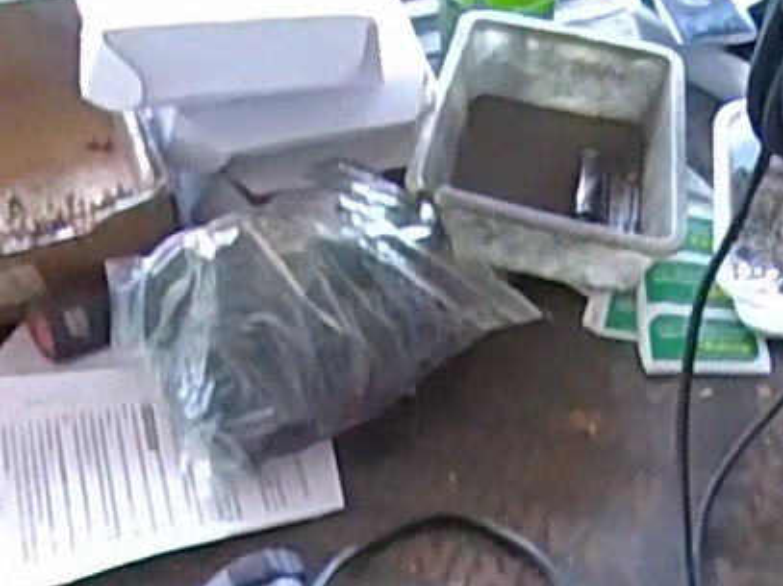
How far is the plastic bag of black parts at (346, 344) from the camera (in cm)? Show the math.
Opposite edges: (181, 470), (516, 288)
True size ≈ 27.2 cm
Apparent size = √((516 − 181)² + (470 − 288)²) = 381 px
Focal length ≈ 1120 px
Distance from the camera = focal length × true size ÷ apparent size = 1120 × 27.2 ÷ 381 = 80.0 cm
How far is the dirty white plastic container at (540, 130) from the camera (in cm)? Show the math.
Opposite edges: (542, 19), (542, 279)
True size ≈ 21.8 cm
Apparent size = 279 − 19 = 260 px
Distance from the camera = focal length × true size ÷ apparent size = 1120 × 21.8 ÷ 260 = 93.9 cm
